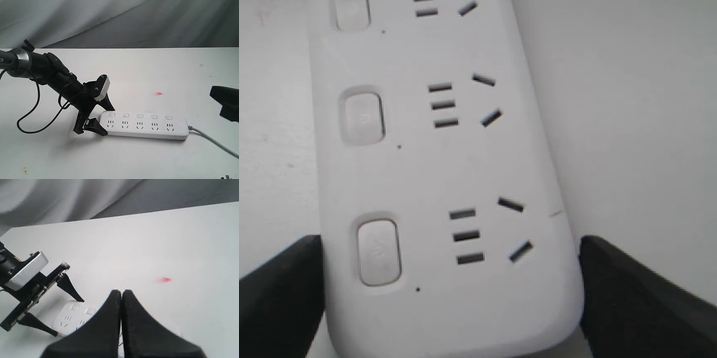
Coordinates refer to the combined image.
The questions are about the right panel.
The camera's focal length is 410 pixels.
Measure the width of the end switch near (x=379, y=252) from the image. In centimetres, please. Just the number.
1.1
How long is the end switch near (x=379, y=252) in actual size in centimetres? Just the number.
1.7
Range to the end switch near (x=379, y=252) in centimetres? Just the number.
10.9
